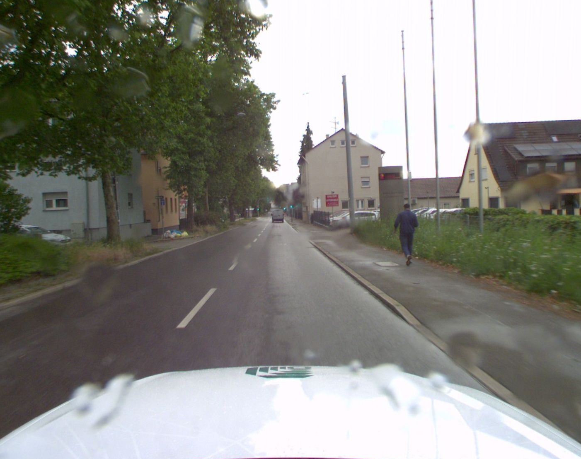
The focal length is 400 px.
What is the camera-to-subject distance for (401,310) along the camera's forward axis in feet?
20.4

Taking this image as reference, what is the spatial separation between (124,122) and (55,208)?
14724mm

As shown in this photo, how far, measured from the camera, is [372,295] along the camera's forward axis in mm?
7814

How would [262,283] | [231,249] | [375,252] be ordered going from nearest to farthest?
[262,283] → [375,252] → [231,249]

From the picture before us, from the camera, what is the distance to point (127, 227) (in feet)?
100

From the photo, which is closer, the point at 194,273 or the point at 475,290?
the point at 475,290

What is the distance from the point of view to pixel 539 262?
7.19m

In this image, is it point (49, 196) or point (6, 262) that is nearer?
point (6, 262)

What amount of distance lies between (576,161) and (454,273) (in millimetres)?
39390

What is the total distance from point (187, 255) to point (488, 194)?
117 feet

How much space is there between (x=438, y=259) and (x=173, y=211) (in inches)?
1488

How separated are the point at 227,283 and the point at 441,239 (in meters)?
6.50

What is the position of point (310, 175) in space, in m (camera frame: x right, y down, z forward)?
(2.54, -7.46, 55.41)

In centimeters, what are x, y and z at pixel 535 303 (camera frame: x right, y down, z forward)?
(365, 108, 626)

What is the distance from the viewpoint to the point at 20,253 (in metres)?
8.23

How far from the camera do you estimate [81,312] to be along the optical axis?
21.3 ft

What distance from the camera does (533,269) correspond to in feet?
23.1

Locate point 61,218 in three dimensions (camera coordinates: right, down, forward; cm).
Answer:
(-1501, -72, 2558)

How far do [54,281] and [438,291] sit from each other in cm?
820

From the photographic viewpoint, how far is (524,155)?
130 feet

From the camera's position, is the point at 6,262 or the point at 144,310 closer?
the point at 144,310

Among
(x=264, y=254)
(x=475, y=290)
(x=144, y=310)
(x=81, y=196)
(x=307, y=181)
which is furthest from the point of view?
(x=307, y=181)

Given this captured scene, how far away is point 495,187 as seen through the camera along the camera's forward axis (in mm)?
40302
